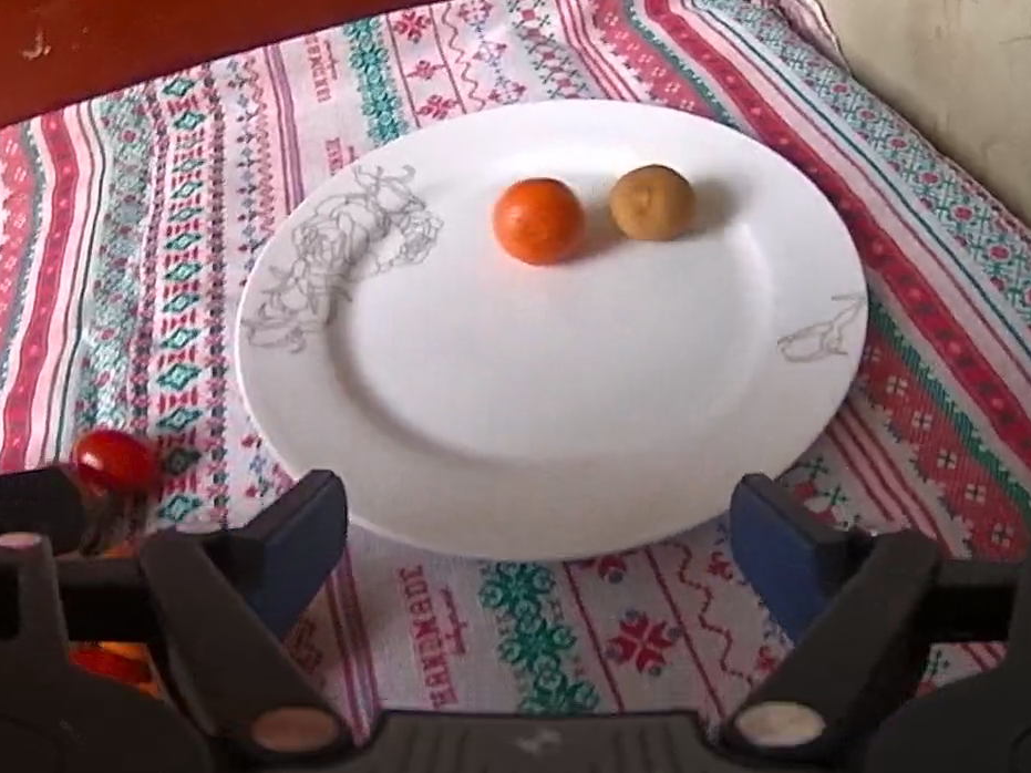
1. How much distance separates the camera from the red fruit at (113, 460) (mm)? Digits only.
227
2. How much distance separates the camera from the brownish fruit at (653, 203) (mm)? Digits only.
280
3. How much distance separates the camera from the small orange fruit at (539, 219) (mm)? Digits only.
274
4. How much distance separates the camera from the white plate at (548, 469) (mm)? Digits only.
221
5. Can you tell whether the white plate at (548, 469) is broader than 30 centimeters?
Nope.
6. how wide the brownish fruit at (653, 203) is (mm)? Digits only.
30
